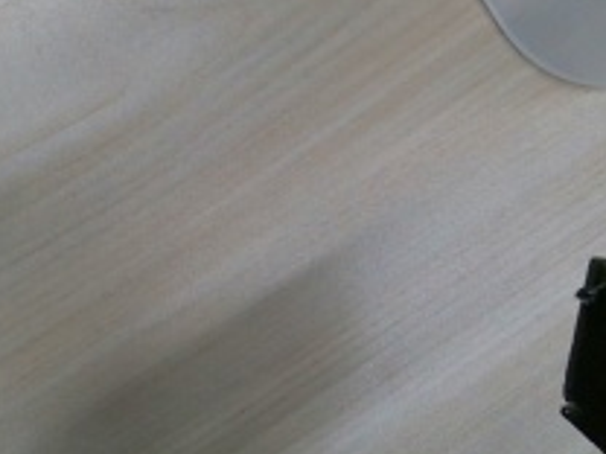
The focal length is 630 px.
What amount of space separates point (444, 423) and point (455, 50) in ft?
0.281

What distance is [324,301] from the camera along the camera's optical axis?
141 millimetres

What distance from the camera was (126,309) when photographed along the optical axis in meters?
0.129

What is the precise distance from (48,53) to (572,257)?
128 millimetres

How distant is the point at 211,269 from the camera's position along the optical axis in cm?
13.5

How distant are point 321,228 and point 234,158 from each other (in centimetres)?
2.5

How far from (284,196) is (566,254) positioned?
0.069 meters

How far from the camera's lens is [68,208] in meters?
0.128

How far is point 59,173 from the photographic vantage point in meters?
0.128

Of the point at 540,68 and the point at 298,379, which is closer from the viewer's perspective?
the point at 298,379

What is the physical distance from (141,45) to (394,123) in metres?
0.060

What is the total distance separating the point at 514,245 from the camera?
0.154 meters

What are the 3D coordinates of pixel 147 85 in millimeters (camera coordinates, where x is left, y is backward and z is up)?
(34, -135, 31)

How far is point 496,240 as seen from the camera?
0.153 m

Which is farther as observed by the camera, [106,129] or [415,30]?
[415,30]

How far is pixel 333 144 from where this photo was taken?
14.5 centimetres

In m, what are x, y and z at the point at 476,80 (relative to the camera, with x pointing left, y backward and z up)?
(-0.040, -0.156, 0.034)

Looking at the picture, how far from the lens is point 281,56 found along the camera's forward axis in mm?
144

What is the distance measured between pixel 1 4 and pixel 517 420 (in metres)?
0.147

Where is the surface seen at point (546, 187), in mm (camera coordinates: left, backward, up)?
(-56, -158, 9)
